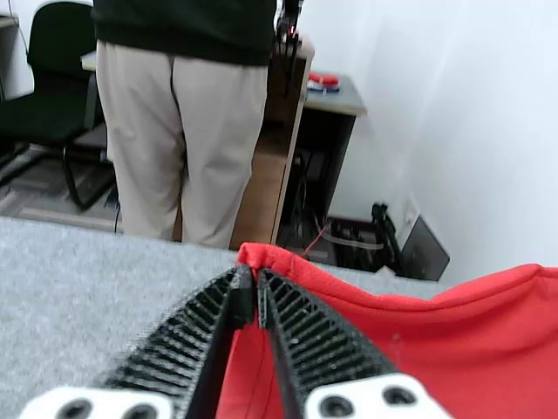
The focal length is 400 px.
Distance of the surface at (44, 169) from camera < 500 cm? (Y/N) Y
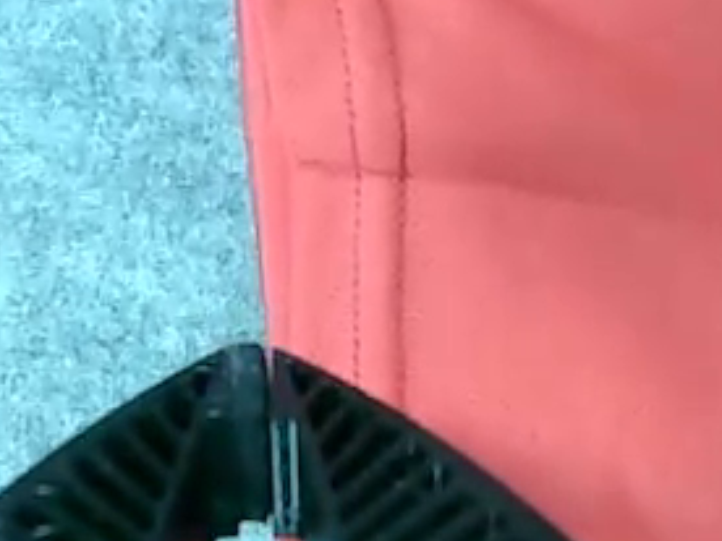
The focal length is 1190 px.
Distance of the surface at (215, 435) from camera < 20 cm? (Y/N) Y
